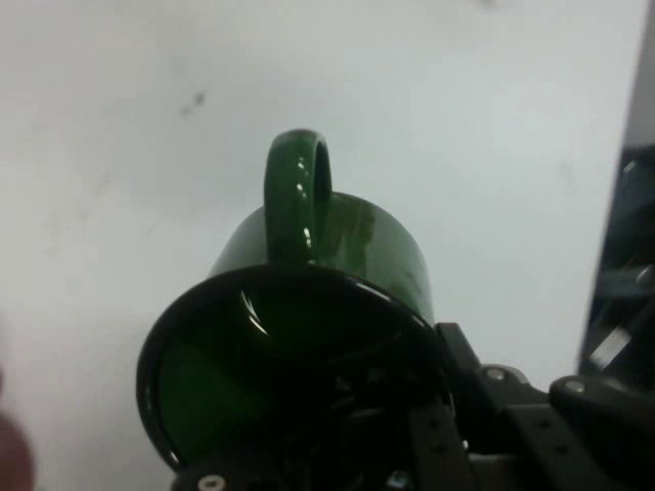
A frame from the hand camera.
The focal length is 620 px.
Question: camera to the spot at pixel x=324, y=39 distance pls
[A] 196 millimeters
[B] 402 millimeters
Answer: [B]

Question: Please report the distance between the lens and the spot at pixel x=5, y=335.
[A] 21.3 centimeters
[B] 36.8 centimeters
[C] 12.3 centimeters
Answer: [B]

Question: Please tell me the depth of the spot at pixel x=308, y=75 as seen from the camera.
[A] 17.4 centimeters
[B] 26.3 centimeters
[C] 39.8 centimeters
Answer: [C]

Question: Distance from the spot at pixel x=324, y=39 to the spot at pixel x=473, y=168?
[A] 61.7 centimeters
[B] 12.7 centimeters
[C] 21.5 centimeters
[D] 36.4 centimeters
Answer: [B]

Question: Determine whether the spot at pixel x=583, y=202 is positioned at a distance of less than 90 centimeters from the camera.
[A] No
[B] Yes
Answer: [B]

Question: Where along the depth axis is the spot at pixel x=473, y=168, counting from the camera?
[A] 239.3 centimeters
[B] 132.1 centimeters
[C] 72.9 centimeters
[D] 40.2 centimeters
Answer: [D]

